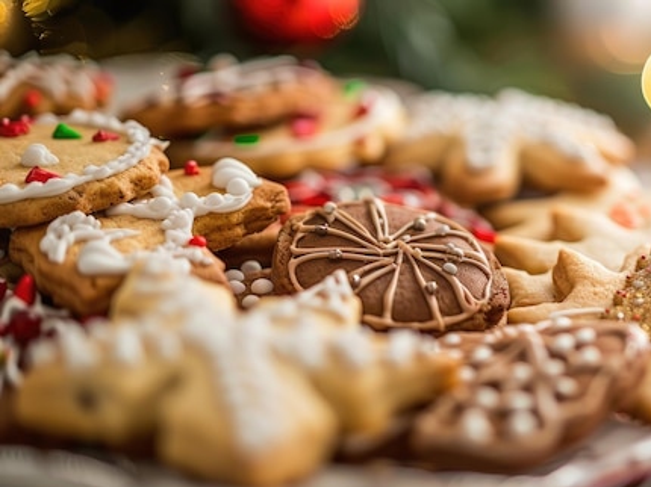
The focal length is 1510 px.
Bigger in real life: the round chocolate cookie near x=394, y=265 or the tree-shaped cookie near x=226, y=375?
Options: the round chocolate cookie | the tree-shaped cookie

the tree-shaped cookie

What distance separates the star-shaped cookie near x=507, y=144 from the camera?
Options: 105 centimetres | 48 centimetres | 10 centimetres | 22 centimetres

48 centimetres

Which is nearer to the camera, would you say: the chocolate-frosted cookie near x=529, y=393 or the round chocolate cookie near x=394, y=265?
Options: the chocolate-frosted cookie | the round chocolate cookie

the chocolate-frosted cookie

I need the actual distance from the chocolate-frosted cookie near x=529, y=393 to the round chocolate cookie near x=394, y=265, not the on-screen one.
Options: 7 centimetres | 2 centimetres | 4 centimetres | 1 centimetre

7 centimetres

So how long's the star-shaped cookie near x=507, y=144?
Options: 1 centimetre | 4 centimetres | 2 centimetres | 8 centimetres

8 centimetres

